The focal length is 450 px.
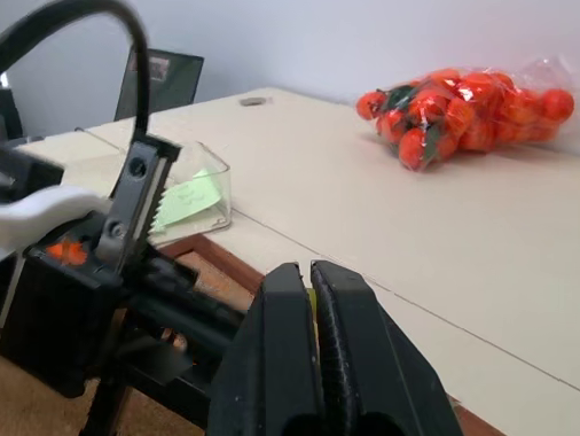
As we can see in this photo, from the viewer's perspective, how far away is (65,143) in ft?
2.228

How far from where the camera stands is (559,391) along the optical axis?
0.246 m

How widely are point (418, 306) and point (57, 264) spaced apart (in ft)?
0.804

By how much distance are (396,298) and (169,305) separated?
20.6 centimetres

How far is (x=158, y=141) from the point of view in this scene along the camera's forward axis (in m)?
0.142

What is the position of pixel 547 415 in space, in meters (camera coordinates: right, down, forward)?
(0.130, 0.100, 0.232)

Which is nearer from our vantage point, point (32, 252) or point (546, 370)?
point (32, 252)

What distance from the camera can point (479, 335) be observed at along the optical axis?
0.936 feet

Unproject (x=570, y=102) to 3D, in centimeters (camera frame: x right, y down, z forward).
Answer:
(30.1, -12.4, 51.0)

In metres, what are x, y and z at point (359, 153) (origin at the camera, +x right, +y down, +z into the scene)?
(0.085, -0.080, 0.577)

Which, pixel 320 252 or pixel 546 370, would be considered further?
pixel 320 252

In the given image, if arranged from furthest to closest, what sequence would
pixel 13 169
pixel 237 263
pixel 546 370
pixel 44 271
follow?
pixel 237 263 → pixel 546 370 → pixel 13 169 → pixel 44 271

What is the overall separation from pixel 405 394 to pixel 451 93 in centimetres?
50.3

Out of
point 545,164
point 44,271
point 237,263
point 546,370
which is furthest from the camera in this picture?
point 545,164

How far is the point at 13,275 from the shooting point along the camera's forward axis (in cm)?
12.3

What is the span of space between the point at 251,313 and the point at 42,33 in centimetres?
7.8

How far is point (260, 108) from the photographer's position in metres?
0.781

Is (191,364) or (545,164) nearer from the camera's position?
(191,364)

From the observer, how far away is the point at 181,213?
0.411 metres

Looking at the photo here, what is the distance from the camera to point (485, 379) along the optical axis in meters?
0.253

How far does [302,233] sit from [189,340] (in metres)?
0.264

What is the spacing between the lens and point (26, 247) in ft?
0.403

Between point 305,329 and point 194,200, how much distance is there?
36.7 cm
